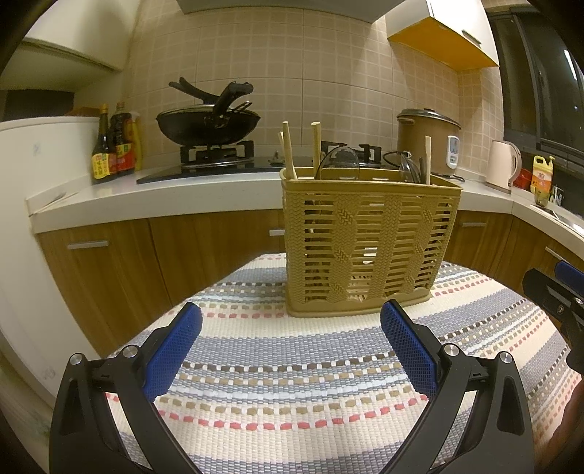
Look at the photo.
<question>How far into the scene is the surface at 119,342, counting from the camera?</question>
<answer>Estimated at 46.1 cm.</answer>
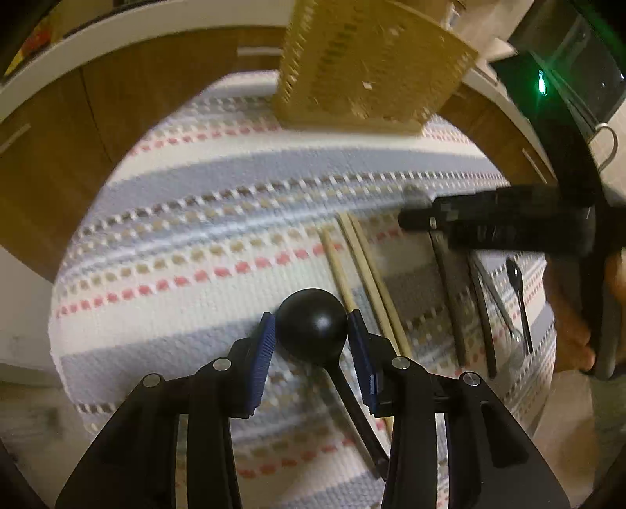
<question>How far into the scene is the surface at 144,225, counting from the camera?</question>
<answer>Estimated at 13.3 cm.</answer>
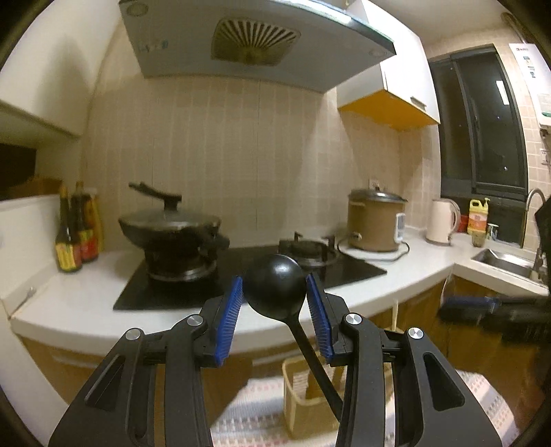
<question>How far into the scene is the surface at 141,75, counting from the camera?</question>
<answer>Estimated at 60.6 cm.</answer>
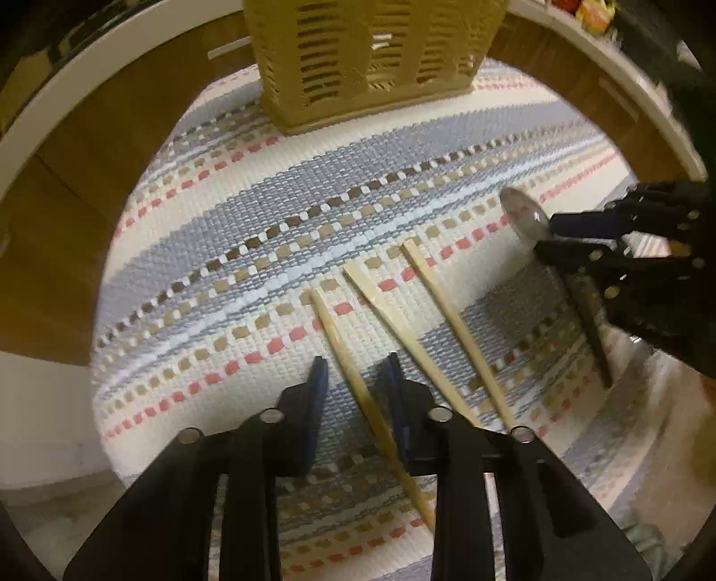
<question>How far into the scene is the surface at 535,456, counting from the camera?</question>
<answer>Estimated at 5.6 cm.</answer>
